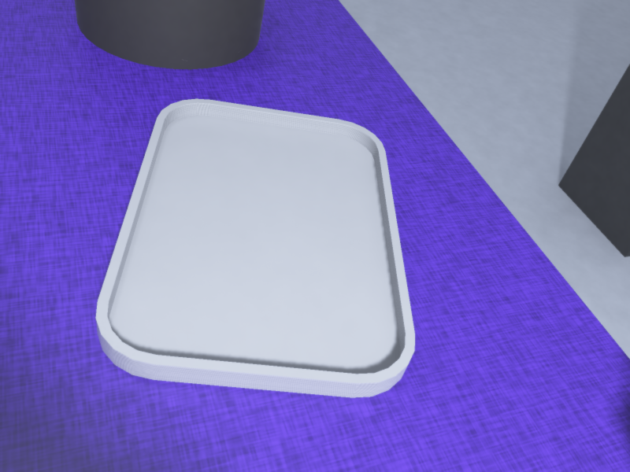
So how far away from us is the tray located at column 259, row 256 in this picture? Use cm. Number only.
43.1
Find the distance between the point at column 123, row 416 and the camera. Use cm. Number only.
33.0
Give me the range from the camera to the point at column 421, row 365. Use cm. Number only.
39.2
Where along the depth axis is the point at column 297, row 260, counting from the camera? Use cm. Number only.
43.5
